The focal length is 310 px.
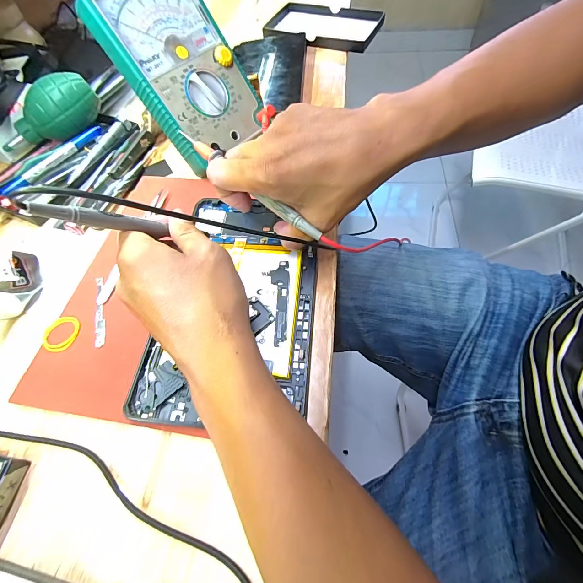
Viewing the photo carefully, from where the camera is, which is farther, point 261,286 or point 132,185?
point 132,185

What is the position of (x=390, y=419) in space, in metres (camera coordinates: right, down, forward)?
(0.276, 0.358, 0.868)

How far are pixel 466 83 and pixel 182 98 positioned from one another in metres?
0.246

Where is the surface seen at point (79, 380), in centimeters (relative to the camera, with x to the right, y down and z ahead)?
(-15.9, 6.6, 23.3)

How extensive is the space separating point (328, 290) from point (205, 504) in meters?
0.175

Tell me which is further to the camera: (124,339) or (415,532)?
(415,532)

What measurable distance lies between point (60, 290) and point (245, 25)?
859 millimetres

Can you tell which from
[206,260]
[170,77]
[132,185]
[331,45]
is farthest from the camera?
[331,45]

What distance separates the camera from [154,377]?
8.79 inches

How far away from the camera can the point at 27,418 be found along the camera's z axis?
222mm

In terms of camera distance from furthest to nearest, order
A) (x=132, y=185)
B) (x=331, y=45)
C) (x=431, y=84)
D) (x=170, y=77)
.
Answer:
1. (x=331, y=45)
2. (x=132, y=185)
3. (x=170, y=77)
4. (x=431, y=84)

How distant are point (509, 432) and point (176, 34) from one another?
51.8 centimetres

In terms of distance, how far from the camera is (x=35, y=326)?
261 millimetres

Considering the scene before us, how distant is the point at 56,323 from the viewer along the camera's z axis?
25.8 cm

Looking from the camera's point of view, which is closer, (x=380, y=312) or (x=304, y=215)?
(x=304, y=215)

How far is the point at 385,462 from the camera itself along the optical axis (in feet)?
2.660

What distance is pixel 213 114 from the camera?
319 mm

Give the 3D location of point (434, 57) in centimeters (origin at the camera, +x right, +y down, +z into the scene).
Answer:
(95.8, -156.4, 208.4)

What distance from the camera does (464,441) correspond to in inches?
12.51

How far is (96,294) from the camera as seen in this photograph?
270mm

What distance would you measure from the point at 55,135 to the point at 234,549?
1.542ft

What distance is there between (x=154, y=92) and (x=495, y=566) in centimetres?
54.5

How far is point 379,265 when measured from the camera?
14.13 inches
